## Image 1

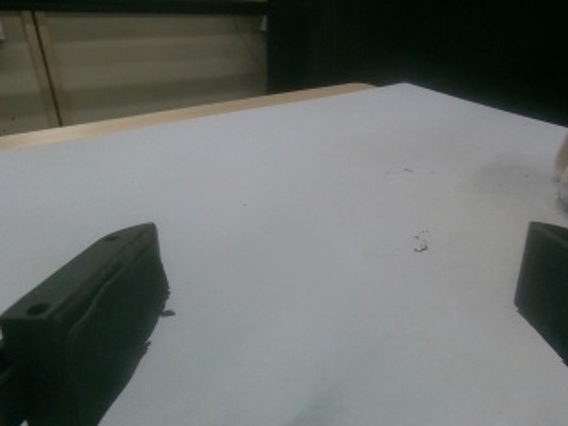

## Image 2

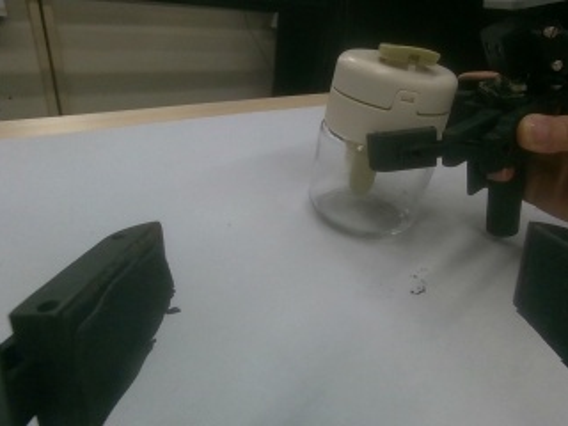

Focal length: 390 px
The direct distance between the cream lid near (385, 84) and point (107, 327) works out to 7.8 inches.
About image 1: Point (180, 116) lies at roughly 20.6 inches from the camera.
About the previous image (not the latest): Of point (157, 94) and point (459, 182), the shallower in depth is point (459, 182).
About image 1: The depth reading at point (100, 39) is 53.3 inches.
